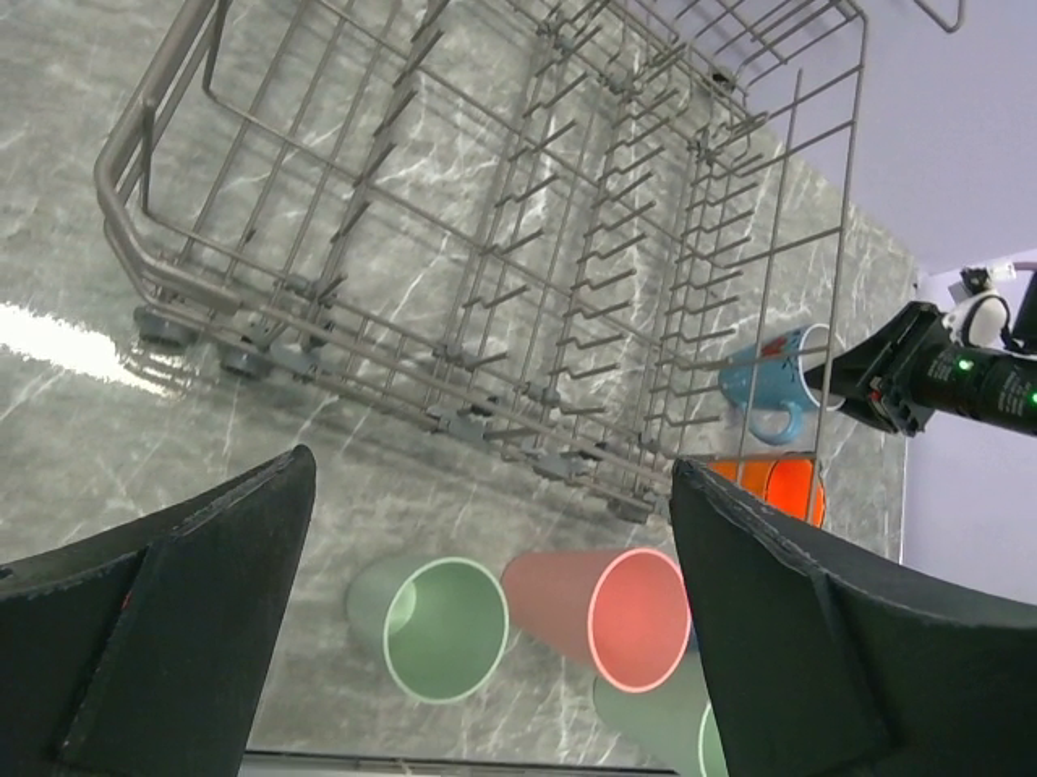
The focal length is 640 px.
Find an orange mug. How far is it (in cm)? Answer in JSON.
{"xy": [780, 481], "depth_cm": 57.0}
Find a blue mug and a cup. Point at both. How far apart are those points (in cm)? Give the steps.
Blue mug: at (783, 389), depth ≈ 58.8 cm
Cup: at (430, 615), depth ≈ 43.5 cm
Offset in the image plane ≈ 34.5 cm
Depth offset = 58.8 - 43.5 = 15.3 cm
Distance = √(offset in the image plane² + depth offset²) = √(34.5² + 15.3²) = 37.7 cm
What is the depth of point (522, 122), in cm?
55.7
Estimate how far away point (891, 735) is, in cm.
6.3
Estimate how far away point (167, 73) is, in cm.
26.6
